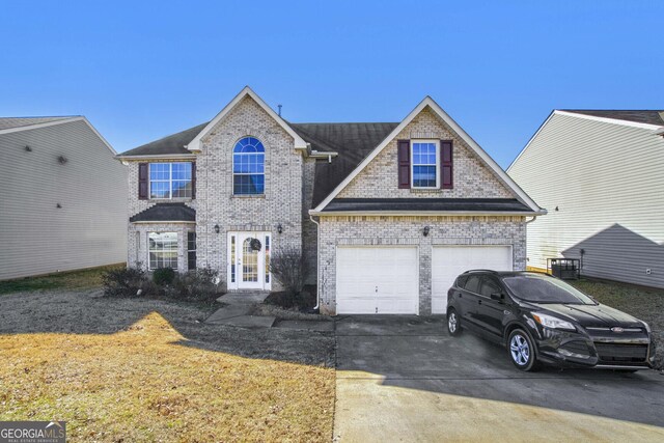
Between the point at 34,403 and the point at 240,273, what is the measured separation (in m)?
8.56

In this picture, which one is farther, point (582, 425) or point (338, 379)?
point (338, 379)

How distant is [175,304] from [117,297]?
9.32ft

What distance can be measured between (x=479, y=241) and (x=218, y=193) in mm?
9792

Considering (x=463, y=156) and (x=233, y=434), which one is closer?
(x=233, y=434)

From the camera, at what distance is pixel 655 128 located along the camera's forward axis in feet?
47.3

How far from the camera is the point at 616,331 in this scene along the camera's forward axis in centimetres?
544

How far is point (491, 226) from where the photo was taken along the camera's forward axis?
10.3 meters

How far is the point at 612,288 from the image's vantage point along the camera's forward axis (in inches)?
570

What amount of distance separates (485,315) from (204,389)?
5.68 m

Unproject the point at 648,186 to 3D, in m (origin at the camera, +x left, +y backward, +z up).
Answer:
(-14.56, -14.89, 1.62)

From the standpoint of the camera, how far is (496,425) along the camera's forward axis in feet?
13.9

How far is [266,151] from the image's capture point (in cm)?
1302

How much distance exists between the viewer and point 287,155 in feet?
42.7

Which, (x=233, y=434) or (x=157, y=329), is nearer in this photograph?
(x=233, y=434)

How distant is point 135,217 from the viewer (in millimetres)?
14203

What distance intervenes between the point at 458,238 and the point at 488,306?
3611mm

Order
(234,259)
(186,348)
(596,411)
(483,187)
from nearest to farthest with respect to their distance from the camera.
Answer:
(596,411) < (186,348) < (483,187) < (234,259)

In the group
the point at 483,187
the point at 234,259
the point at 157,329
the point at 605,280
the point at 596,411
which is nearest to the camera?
the point at 596,411

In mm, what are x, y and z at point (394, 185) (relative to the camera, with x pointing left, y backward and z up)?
(-2092, -10805, 1210)

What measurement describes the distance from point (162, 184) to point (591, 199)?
73.0 feet

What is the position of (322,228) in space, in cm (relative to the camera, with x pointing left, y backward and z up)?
(32, -1037, -23)

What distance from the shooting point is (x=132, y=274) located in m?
12.7
